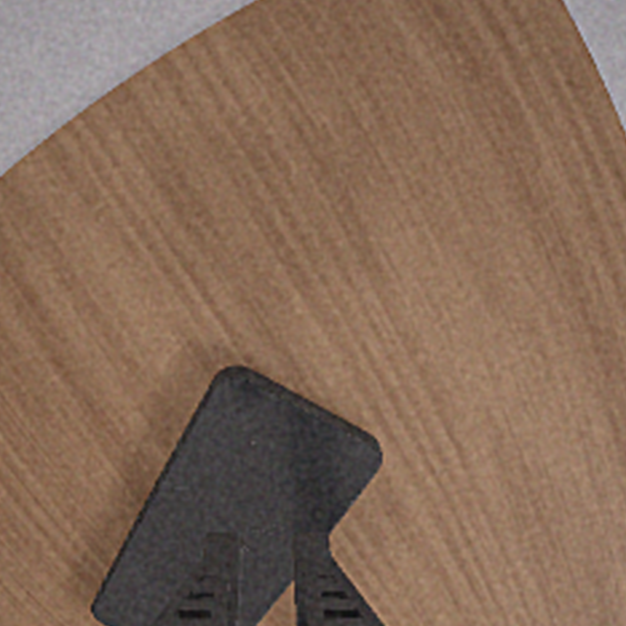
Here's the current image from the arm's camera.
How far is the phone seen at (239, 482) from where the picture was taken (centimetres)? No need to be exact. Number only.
20

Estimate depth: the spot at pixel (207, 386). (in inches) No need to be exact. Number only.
8

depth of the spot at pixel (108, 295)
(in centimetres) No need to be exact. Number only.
19

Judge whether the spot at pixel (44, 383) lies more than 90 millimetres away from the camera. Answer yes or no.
yes

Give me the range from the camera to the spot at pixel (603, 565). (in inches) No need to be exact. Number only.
9

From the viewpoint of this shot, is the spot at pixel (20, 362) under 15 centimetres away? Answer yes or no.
no

